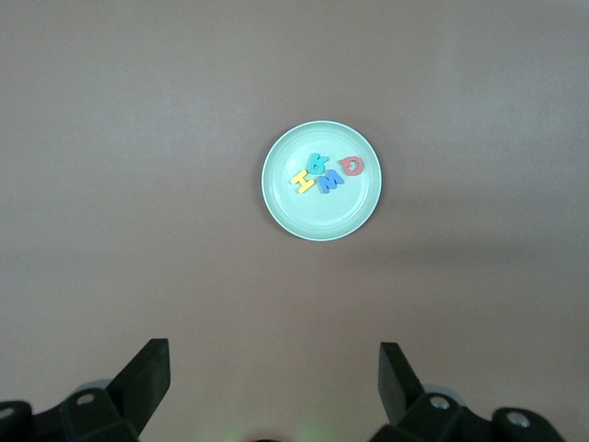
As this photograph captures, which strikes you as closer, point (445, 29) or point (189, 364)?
point (445, 29)

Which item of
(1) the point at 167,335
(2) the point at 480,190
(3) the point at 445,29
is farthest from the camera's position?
(1) the point at 167,335

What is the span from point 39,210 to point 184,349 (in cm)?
36.4

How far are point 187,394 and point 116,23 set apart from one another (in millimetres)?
677

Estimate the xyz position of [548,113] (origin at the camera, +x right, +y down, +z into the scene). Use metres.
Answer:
(0.421, -0.187, 0.594)

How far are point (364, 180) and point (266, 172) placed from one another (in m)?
0.168

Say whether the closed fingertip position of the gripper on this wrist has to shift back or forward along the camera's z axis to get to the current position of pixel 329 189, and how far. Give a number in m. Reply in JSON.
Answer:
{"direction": "forward", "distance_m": 0.450}

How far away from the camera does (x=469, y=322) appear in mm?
665

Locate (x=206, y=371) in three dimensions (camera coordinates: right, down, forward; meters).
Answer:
(-0.176, 0.284, 0.689)

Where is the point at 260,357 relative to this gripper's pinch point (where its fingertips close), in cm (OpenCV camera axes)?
(-6.0, 19.2, 51.9)

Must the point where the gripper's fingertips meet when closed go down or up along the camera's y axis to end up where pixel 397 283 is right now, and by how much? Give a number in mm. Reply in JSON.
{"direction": "down", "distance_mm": 44}

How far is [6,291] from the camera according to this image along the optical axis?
0.659 meters

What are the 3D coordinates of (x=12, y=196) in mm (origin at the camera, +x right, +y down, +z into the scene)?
(-504, -50, 626)

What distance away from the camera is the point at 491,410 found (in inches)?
27.51

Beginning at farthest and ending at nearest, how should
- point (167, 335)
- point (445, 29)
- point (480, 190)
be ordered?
point (167, 335) > point (480, 190) > point (445, 29)

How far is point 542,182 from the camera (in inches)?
24.23

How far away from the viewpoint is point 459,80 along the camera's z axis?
1.921ft

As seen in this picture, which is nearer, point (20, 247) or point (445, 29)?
point (445, 29)

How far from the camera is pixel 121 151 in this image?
0.611m

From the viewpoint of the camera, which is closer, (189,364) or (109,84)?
(109,84)

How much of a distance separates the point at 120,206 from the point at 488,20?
0.691 metres

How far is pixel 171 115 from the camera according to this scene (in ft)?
1.968

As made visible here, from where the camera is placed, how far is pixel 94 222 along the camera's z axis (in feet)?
2.083

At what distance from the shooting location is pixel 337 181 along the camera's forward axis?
612mm

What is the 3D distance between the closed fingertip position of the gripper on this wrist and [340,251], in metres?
0.486

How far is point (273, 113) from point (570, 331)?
68.1 cm

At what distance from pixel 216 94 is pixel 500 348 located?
0.696m
